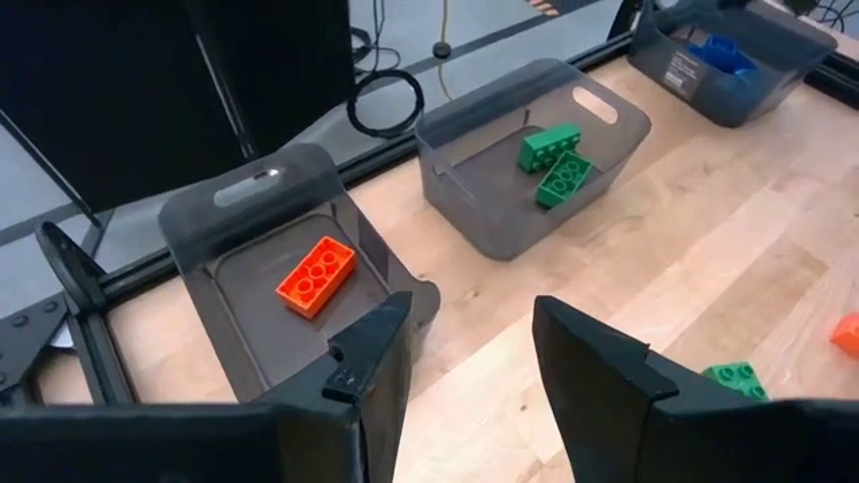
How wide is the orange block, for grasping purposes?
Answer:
1.5 inches
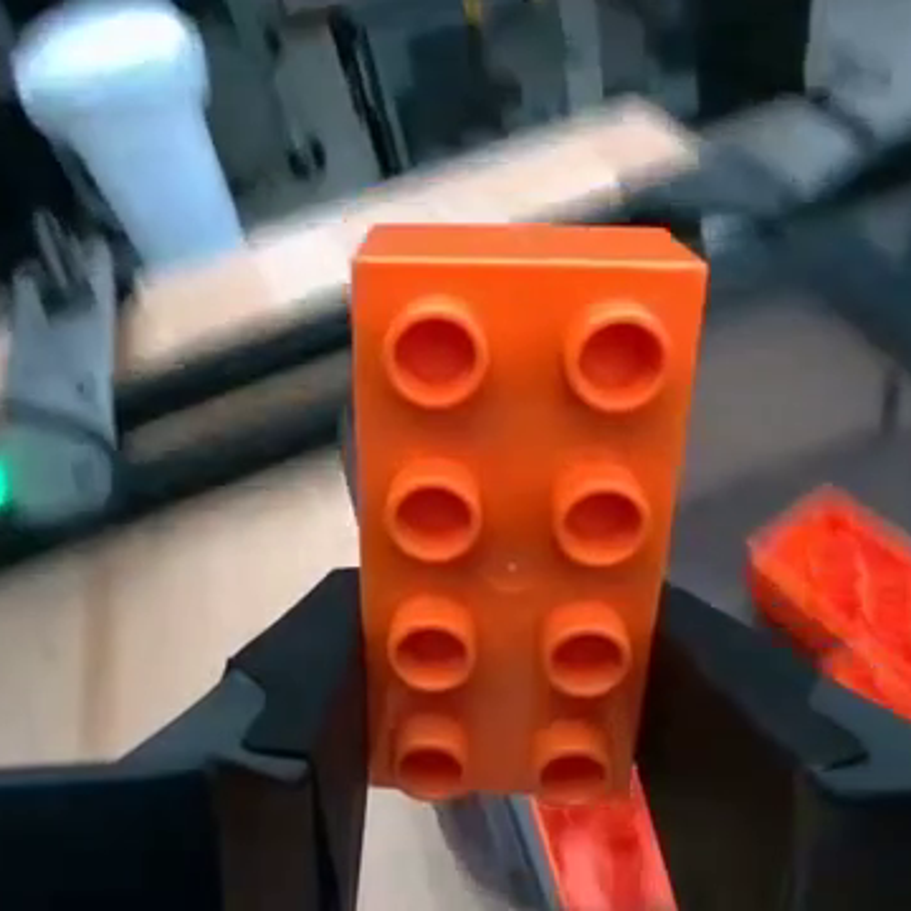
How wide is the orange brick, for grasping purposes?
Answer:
1.2 inches
